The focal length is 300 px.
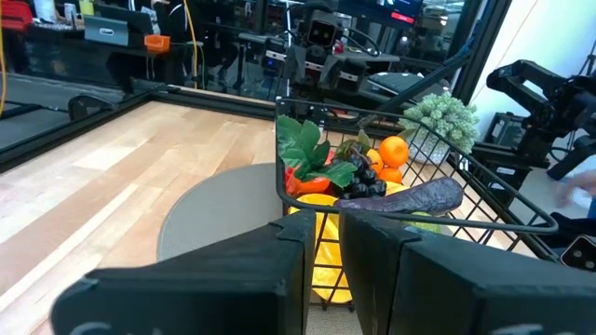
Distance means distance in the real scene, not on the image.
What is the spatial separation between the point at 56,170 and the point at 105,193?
9.0cm

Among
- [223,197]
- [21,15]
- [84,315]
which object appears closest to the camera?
[84,315]

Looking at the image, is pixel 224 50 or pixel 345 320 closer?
pixel 345 320

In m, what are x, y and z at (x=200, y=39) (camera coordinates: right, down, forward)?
(-0.827, -1.089, 2.486)

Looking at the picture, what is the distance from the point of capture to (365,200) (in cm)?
27.9

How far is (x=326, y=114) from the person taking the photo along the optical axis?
2.353 feet

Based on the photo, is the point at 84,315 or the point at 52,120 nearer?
the point at 84,315

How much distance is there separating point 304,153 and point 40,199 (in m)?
0.312

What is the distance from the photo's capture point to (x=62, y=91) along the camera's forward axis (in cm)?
257.0

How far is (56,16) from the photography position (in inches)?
88.44

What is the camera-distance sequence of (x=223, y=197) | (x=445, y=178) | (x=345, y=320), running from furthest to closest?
(x=223, y=197) → (x=445, y=178) → (x=345, y=320)

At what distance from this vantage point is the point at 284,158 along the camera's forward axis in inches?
10.12

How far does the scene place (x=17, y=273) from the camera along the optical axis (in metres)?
0.248

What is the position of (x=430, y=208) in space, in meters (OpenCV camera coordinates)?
(0.127, 0.037, 0.293)

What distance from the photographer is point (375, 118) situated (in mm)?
703

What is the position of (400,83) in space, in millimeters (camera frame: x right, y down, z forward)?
(296, -258, 885)

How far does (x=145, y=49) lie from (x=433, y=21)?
2.058 metres

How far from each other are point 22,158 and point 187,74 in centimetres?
183.8

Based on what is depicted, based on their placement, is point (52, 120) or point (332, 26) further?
point (52, 120)

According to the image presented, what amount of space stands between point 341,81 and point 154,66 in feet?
5.763

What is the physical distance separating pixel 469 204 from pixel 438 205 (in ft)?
0.876

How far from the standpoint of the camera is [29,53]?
244.6cm

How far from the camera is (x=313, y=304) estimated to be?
0.894 ft
